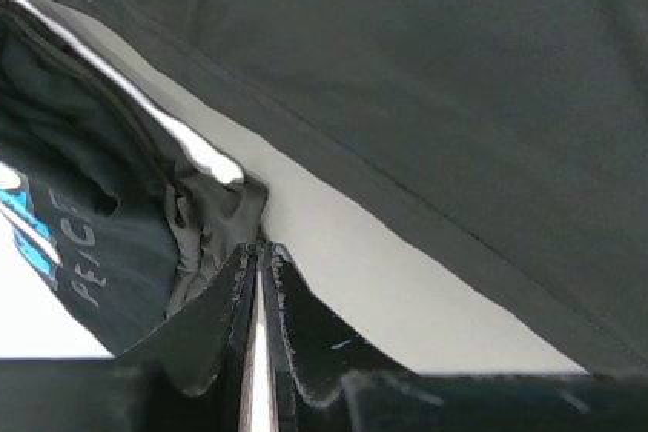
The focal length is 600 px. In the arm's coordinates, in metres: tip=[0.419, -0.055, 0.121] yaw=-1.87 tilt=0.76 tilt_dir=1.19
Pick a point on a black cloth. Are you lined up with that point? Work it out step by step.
Black cloth: at (470, 11)
Spot straight below the gripper: (464, 80)
Error right in the picture: about -0.003 m
Error up in the picture: about 0.024 m
Picture right, in the arm's axes = (cos(yaw), sin(yaw)) = (cos(-1.87), sin(-1.87)) = (-0.295, -0.956)
Picture up, in the arm's axes = (-sin(yaw), cos(yaw)) = (0.956, -0.295)
Move = error right * picture right + error up * picture up = -0.003 * (-0.295, -0.956) + 0.024 * (0.956, -0.295) = (0.024, -0.004) m
Target = tip + move = (0.419, -0.055) + (0.024, -0.004) = (0.443, -0.059) m
Length of the move = sqrt(0.024^2 + (-0.004)^2) = 0.024 m
Lined up (within 0.02 m)? 0.024 >= 0.02, so no
